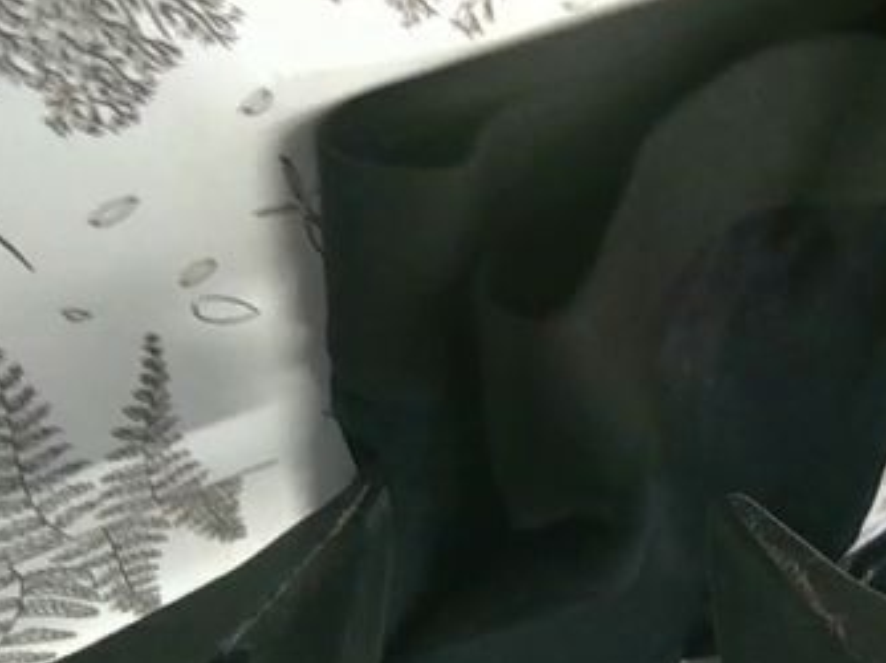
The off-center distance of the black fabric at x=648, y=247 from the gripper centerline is 16 millimeters right.
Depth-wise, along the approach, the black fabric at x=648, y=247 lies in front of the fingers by 45 millimeters.
